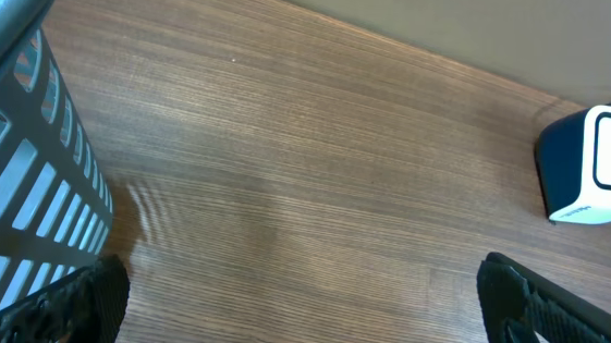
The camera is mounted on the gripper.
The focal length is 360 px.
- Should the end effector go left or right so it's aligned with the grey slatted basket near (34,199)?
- Left.
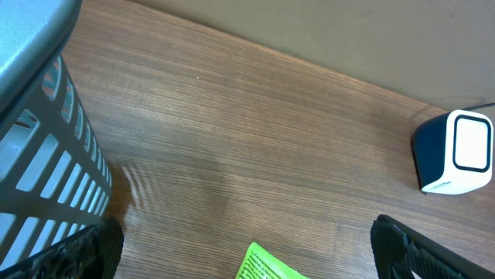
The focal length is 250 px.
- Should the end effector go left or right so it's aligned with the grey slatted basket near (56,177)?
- Left.
